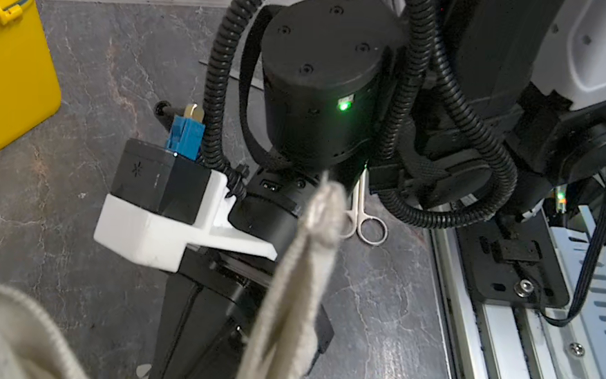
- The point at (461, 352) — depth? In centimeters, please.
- It's roughly 37.0 cm from the lens.
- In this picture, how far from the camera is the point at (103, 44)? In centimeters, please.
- That's 45.1 cm.
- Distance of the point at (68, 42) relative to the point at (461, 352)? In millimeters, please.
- Somewhere around 437 mm.
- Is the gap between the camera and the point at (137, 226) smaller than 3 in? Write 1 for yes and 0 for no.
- 0
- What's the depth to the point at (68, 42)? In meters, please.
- I'd estimate 0.442 m.
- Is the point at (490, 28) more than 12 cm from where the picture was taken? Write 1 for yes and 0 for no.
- 1
